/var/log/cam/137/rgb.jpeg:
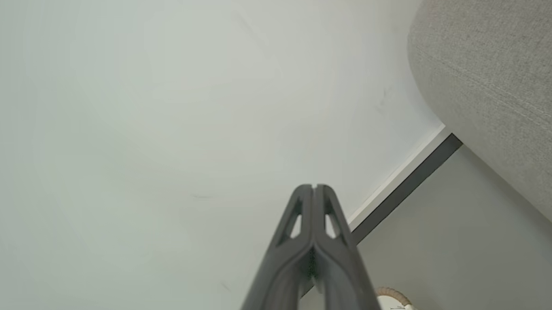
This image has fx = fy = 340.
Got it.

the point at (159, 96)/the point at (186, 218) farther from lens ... point at (186, 218)
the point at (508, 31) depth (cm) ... 23
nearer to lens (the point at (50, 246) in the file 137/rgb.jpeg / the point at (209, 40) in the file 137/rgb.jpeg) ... point at (209, 40) in the file 137/rgb.jpeg
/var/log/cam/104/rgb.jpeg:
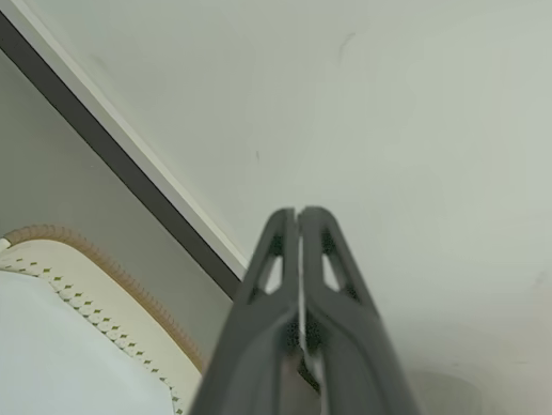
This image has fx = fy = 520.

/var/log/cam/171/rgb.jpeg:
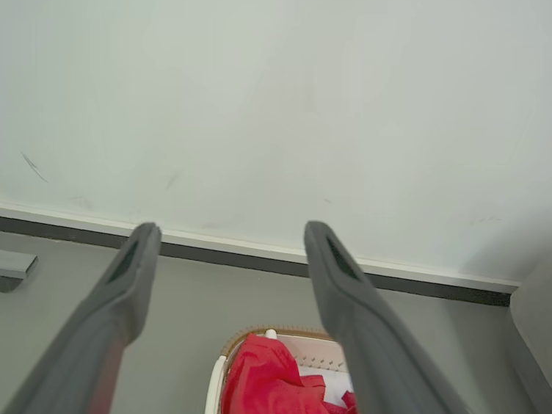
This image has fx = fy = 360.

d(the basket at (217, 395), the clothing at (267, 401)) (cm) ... 6
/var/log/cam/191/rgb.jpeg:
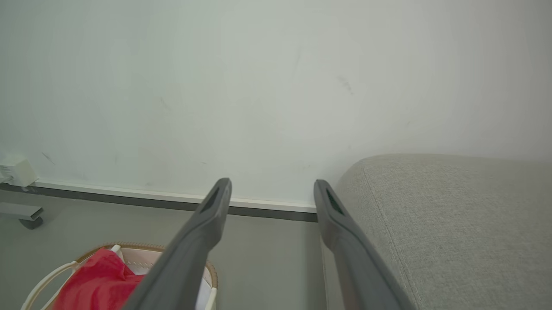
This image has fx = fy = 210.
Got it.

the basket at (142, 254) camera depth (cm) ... 44
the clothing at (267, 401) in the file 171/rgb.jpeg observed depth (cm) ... 40
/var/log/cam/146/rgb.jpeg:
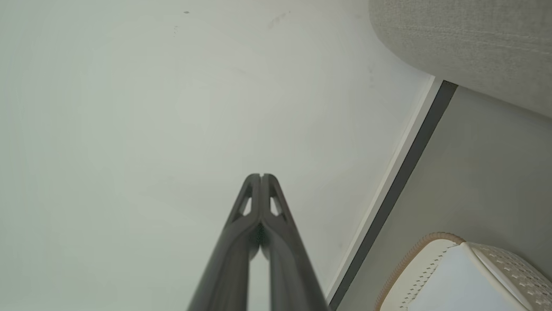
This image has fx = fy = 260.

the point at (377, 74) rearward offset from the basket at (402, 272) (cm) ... 8
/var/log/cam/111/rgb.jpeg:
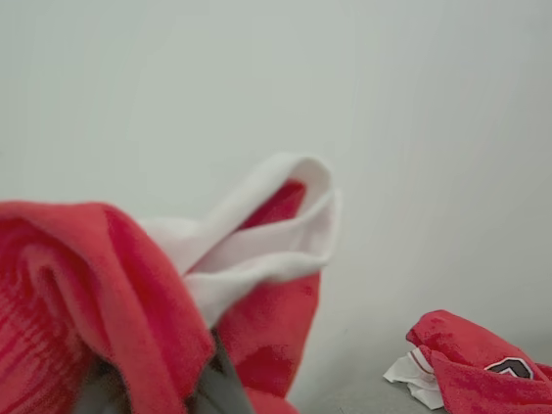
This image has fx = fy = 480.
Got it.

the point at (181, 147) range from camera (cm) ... 57
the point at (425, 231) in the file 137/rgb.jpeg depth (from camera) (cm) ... 62
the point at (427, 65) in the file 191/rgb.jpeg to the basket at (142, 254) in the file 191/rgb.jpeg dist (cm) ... 71
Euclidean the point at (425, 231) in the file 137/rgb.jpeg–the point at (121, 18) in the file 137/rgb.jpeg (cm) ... 64
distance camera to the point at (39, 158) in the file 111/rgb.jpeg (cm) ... 48
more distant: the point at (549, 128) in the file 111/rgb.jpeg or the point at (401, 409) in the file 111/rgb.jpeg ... point at (549, 128) in the file 111/rgb.jpeg
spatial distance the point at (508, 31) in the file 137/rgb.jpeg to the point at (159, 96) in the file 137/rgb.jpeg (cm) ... 51
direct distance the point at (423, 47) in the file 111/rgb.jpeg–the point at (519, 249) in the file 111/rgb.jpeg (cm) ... 48
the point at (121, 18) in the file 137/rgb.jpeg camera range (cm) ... 52
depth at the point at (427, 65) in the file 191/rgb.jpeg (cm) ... 41
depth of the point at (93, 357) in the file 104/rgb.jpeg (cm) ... 52
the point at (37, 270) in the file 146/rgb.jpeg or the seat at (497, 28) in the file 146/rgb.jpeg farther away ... point at (37, 270) in the file 146/rgb.jpeg
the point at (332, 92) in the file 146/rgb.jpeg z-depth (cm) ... 57
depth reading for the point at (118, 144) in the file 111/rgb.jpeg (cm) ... 53
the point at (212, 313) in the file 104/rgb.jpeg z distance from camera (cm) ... 80
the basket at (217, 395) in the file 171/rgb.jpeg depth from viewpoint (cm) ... 39
